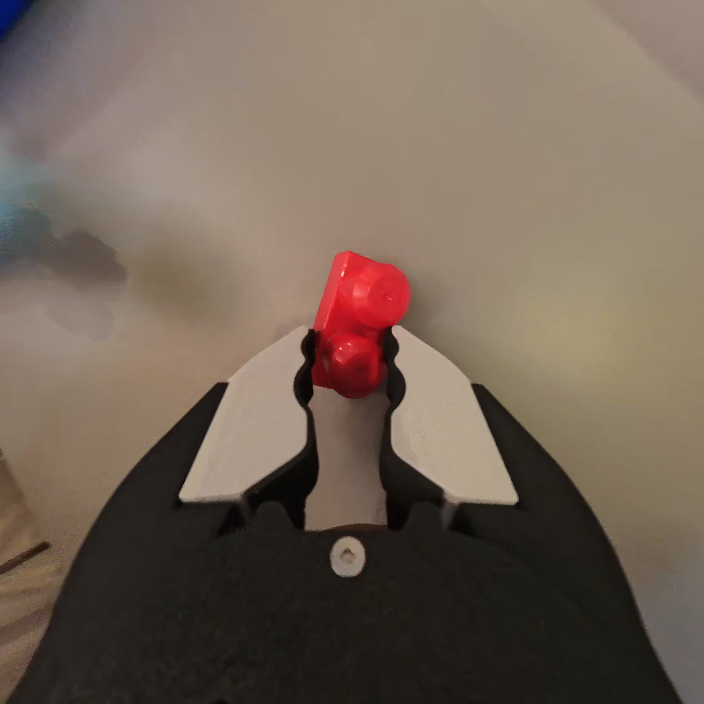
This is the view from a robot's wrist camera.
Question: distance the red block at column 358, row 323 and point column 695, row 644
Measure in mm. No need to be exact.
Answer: 202mm

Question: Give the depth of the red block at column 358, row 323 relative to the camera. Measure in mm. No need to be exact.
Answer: 129mm

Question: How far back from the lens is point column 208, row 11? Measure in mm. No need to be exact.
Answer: 180mm

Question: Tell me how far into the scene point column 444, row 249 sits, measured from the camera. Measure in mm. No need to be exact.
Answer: 150mm

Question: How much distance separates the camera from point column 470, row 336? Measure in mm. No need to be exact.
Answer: 148mm

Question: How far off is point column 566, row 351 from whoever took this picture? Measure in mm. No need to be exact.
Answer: 138mm

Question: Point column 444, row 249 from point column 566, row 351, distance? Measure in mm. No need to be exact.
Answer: 75mm

